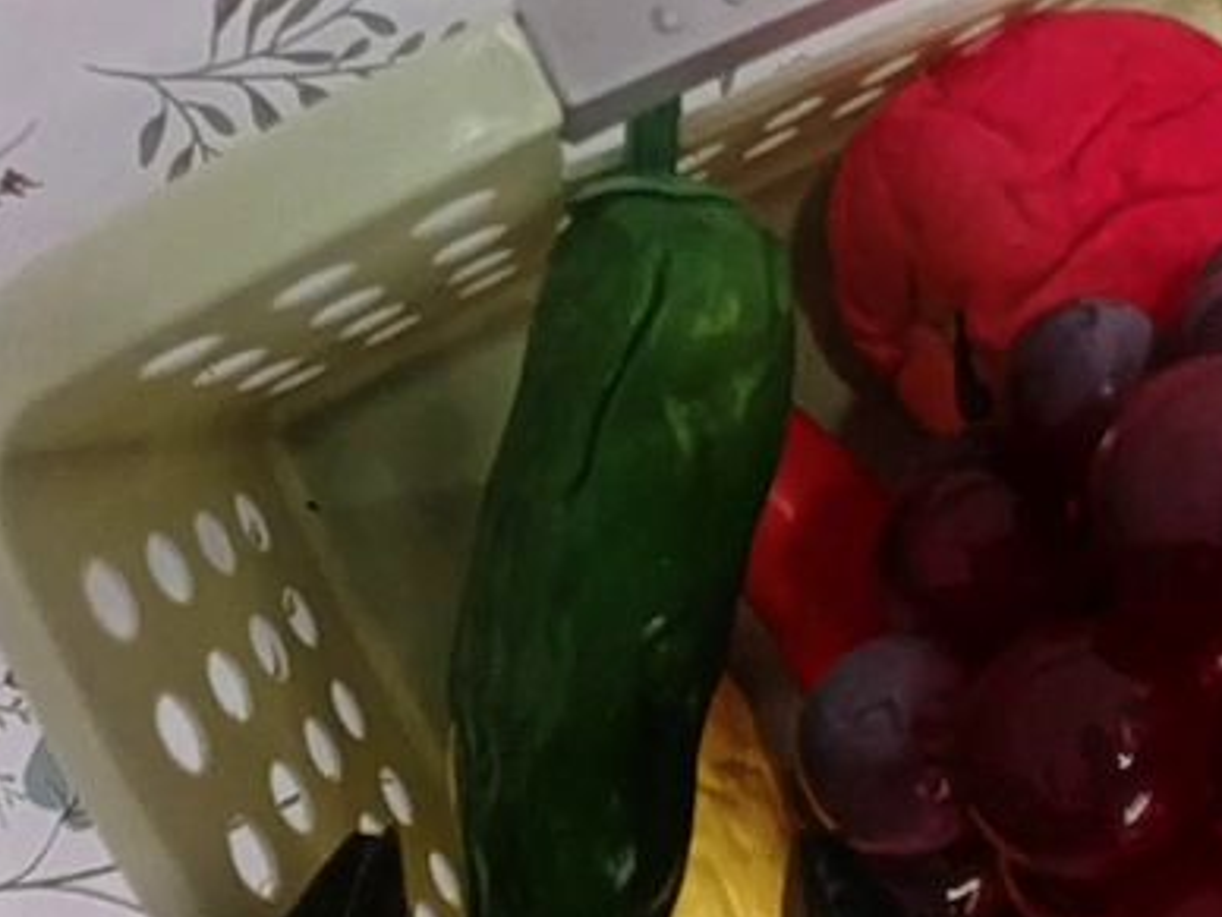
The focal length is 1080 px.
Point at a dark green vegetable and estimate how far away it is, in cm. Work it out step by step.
Position in the image: (640, 445)
Edge pixels: (462, 614), (720, 671)
Size in pixels = √((720 - 462)² + (671 - 614)²) = 264 px
Physical size ≈ 2.7 cm
Depth = focal length · physical size / size in pixels = 1080 · 2.7 / 264 = 11.0 cm
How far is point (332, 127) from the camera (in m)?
0.084
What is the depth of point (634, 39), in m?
0.086
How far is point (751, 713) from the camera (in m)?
0.134
